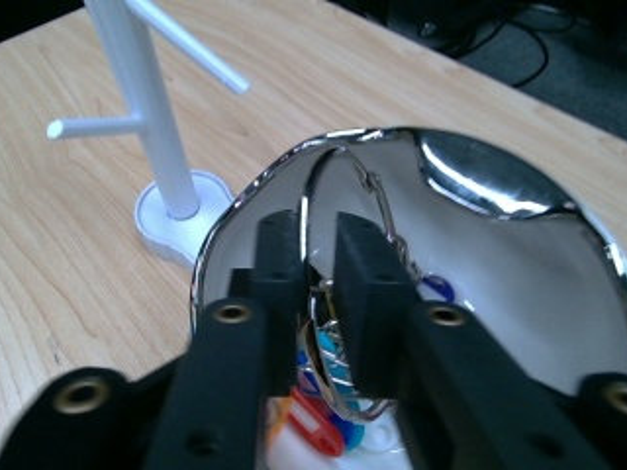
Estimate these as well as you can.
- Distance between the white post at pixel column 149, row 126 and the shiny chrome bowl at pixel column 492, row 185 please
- Approximately 0.146m.
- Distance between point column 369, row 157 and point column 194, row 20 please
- Approximately 0.337m.
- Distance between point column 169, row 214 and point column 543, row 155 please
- Approximately 0.242m.
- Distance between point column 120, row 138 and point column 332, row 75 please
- Approximately 0.172m.
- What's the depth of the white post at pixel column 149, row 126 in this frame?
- Approximately 0.189m.
